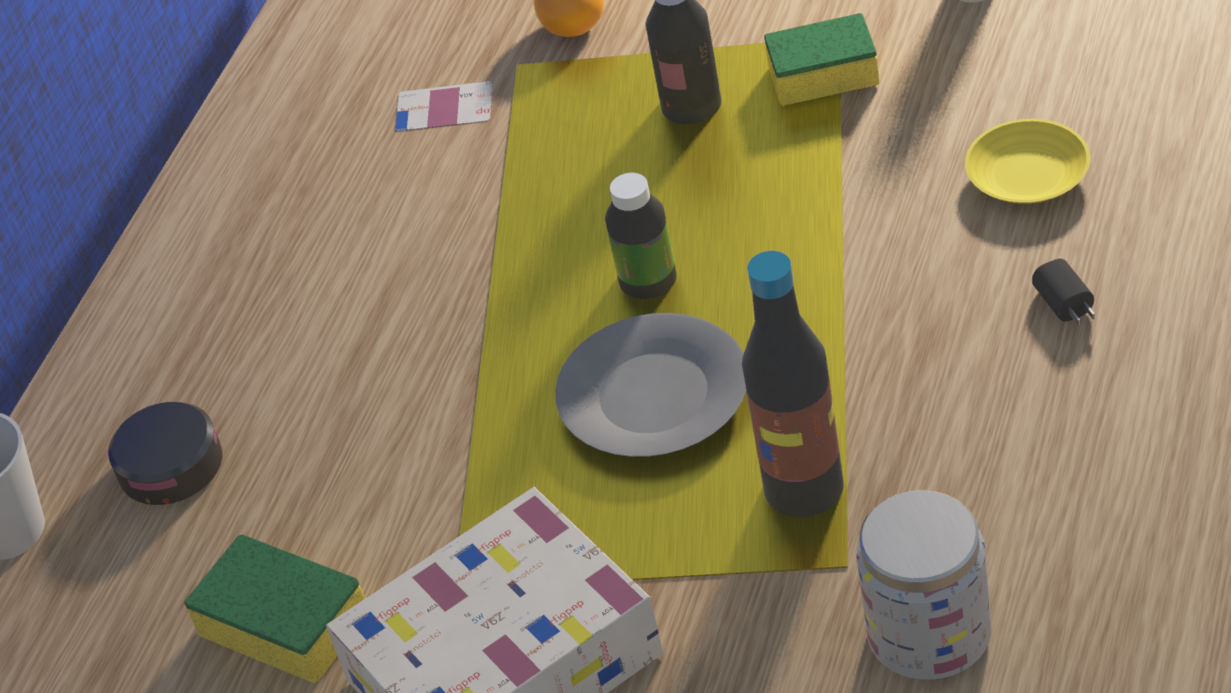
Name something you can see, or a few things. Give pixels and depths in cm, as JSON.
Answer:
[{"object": "bottle", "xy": [790, 397], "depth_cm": 177.9}, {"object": "can", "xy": [165, 453], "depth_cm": 197.4}]

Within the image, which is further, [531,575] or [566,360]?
[566,360]

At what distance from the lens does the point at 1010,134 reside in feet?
6.93

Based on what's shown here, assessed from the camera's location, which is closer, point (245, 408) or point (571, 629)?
point (571, 629)

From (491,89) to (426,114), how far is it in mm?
63

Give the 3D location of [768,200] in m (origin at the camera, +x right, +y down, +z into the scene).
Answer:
(0.128, -0.122, 2.116)

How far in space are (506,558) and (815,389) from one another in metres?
0.25

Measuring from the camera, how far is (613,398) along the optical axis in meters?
1.98

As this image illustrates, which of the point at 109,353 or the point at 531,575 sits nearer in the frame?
the point at 531,575

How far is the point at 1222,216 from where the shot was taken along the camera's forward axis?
2023 millimetres

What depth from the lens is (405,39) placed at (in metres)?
2.35

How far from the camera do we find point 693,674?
178.9 centimetres

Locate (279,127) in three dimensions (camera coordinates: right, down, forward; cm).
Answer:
(-30.4, -19.7, 228.7)

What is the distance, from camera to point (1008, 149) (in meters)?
2.11

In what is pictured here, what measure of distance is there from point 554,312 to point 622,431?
155 mm

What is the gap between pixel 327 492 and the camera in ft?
6.45

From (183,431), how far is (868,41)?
0.68 m

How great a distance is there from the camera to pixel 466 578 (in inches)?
70.65
